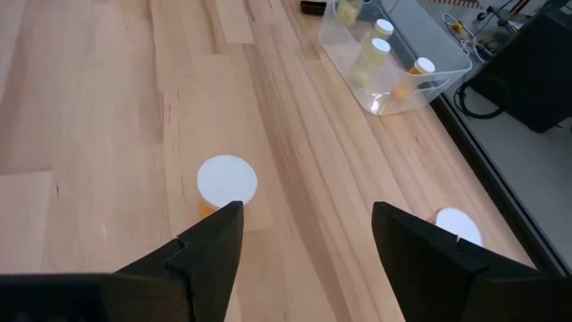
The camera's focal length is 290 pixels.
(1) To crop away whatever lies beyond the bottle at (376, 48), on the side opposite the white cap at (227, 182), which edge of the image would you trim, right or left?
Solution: right
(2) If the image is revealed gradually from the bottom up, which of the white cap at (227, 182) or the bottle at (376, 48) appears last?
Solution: the bottle
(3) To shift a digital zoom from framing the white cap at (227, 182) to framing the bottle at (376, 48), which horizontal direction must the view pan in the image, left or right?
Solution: right
